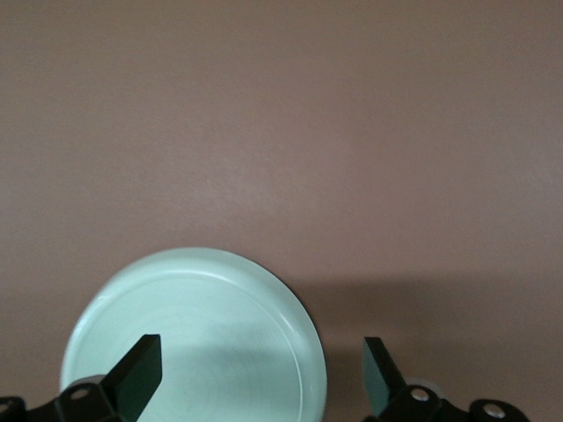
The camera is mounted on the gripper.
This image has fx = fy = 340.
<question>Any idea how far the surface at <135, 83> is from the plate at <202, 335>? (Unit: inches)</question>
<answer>Roughly 7.3 inches.</answer>
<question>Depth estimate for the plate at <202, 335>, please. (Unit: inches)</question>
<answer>Roughly 8.7 inches.</answer>
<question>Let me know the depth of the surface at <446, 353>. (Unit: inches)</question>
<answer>Roughly 9.1 inches.</answer>
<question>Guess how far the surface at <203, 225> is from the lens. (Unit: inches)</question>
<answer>Roughly 9.5 inches.</answer>
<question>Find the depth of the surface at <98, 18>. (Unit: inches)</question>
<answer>Roughly 9.8 inches.</answer>
